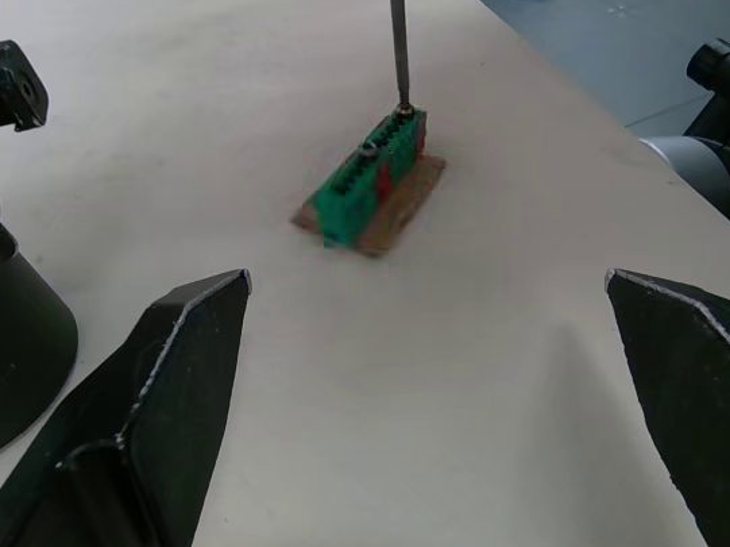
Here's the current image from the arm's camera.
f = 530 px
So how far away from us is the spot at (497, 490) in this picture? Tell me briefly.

Approximately 9.4 centimeters.

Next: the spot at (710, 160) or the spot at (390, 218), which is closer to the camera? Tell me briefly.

The spot at (390, 218), by the look of it.

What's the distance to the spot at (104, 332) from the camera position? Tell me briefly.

Close to 12.5 centimeters.

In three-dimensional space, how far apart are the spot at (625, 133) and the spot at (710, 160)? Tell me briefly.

17.8 centimeters or so.

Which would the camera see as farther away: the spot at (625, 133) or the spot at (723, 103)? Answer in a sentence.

The spot at (723, 103) sits farther back.

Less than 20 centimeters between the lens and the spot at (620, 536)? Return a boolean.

true

